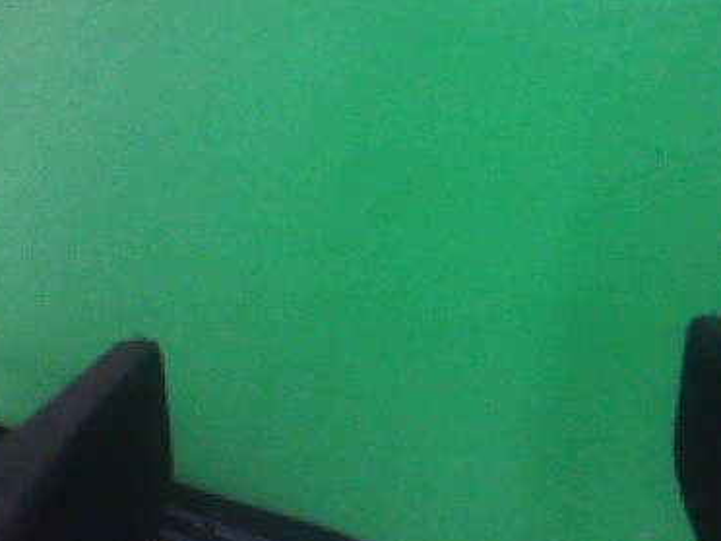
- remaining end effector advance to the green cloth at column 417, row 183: 235 mm.
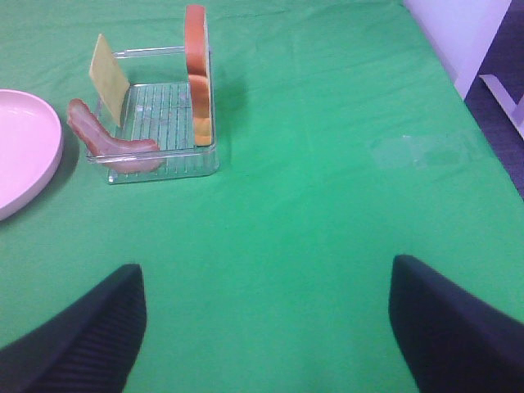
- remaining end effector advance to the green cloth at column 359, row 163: 341 mm.
